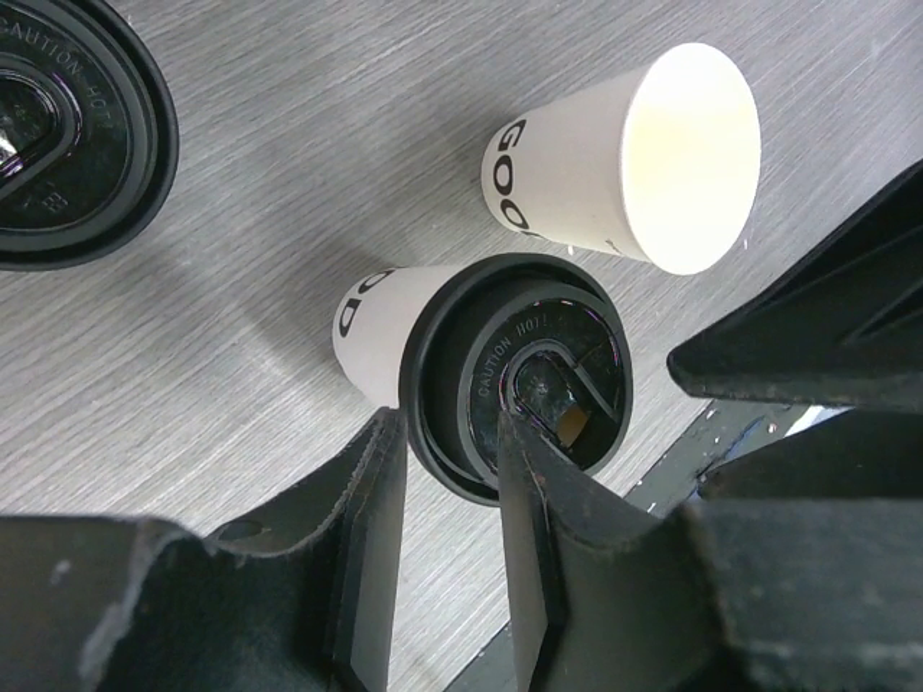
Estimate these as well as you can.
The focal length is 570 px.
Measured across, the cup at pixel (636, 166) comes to 80 mm.
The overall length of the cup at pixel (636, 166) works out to 112 mm.
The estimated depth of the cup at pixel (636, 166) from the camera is 207 mm.
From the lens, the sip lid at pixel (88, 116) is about 160 mm away.
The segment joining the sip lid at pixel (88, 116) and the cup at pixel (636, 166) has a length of 177 mm.
